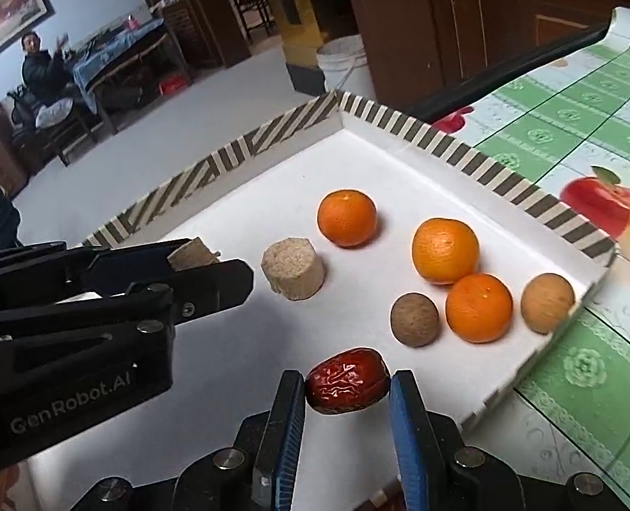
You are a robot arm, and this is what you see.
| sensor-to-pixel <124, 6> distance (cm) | 357 |
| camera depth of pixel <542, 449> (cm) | 13 |
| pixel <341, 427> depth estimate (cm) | 16 |
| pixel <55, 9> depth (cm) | 309 |
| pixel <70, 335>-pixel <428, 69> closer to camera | pixel <70, 335> |
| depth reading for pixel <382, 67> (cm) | 156 |
